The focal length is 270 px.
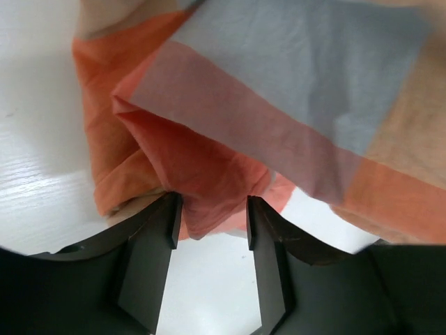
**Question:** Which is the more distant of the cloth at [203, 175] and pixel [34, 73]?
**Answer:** The cloth at [203, 175] is the more distant one.

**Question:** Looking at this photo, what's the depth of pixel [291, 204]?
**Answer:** 11.0 inches or so.

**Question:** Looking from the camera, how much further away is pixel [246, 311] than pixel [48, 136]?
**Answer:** 9.3 inches.

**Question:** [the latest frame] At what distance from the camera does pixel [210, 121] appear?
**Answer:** Looks like 5.3 inches.

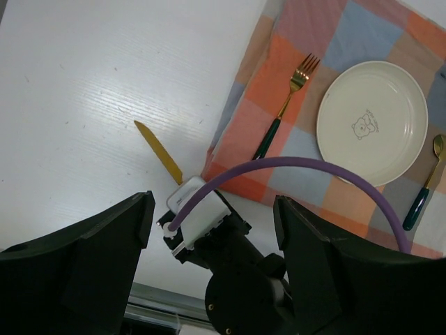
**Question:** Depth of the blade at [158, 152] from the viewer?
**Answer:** About 16.0 inches from the camera.

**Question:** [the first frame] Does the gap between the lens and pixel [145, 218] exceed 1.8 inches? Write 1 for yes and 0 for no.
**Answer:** 1

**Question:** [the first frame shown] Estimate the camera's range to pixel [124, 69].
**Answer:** 4.8 inches from the camera.

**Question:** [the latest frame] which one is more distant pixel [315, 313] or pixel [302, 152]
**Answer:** I'd go with pixel [302, 152].

